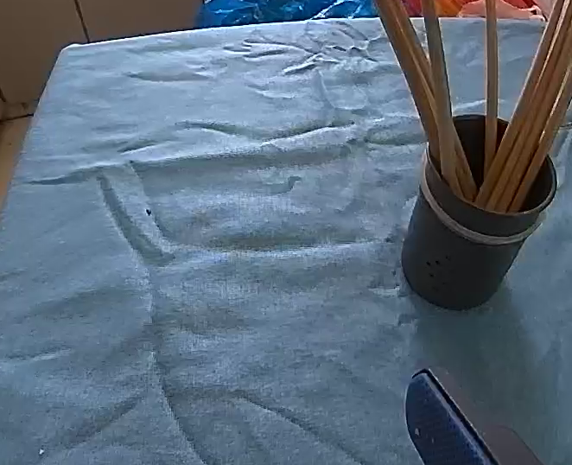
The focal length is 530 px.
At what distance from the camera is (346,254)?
374 mm

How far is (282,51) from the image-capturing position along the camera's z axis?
0.54 meters

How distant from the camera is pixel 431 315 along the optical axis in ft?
1.13

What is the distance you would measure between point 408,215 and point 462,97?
174 millimetres

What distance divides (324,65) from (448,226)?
29.2 centimetres

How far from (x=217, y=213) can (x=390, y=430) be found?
203mm

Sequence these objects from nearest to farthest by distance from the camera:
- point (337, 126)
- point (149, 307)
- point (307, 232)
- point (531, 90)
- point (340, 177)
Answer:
point (531, 90)
point (149, 307)
point (307, 232)
point (340, 177)
point (337, 126)

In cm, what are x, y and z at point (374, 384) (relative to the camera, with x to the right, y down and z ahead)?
(5.6, 9.1, 31.3)

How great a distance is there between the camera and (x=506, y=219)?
0.886 ft

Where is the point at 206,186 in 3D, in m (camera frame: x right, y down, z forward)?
(-0.063, -0.037, 0.417)

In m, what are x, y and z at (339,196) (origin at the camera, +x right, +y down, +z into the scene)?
(0.041, -0.027, 0.411)

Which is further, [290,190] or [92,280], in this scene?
[290,190]

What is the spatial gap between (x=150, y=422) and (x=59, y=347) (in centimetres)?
8.4

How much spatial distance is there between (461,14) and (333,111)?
0.62m

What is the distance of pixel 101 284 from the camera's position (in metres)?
0.36

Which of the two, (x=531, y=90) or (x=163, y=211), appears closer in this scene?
(x=531, y=90)

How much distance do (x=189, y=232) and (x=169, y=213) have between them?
2.6 cm

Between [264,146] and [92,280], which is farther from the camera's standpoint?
[264,146]

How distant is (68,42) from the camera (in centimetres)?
147.2

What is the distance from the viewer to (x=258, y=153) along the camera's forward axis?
44.0 cm

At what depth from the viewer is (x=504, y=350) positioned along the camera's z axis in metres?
0.33

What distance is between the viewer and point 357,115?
47.2 centimetres

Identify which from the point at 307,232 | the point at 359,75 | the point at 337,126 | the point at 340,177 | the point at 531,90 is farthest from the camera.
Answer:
the point at 359,75
